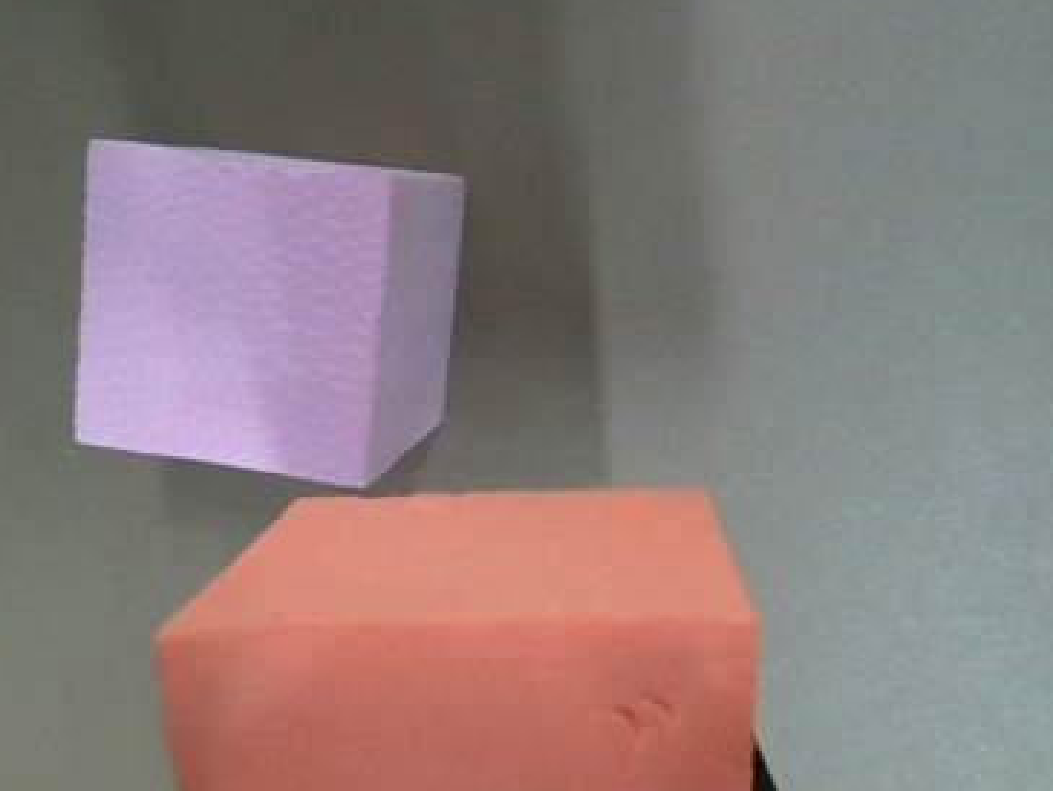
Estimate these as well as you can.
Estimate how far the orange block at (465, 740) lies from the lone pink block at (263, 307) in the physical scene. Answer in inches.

I'd say 4.5 inches.

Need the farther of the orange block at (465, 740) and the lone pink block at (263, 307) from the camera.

My answer is the lone pink block.

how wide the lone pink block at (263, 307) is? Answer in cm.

Somewhere near 7.9 centimeters.

